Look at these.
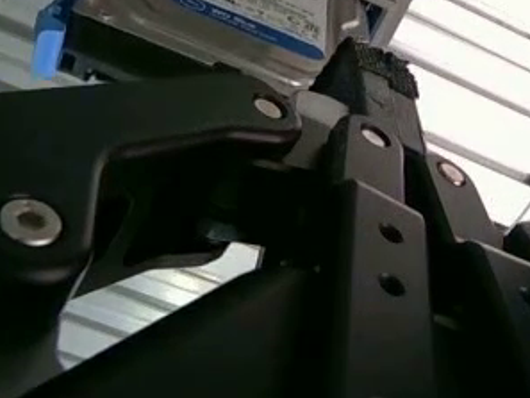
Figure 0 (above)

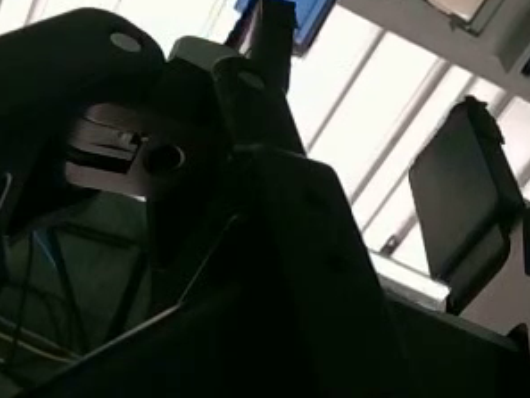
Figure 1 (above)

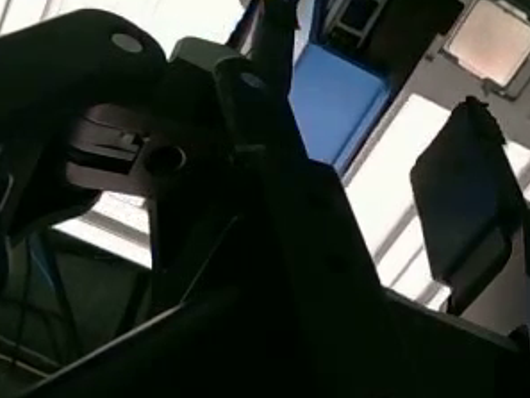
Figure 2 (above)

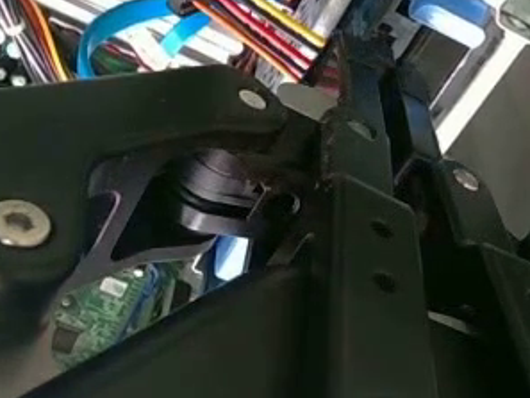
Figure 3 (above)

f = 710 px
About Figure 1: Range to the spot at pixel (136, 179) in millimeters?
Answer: 105
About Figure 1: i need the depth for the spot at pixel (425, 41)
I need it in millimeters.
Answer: 351
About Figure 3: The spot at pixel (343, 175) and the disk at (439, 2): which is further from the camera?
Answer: disk at (439, 2)
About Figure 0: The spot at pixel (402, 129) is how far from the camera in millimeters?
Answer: 136
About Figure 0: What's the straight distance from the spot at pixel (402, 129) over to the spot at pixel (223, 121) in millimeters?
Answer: 46
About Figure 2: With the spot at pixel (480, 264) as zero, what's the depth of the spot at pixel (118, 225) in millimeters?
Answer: 271
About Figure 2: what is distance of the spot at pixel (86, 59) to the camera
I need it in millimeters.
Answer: 97
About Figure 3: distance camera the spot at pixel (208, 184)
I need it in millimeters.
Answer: 109
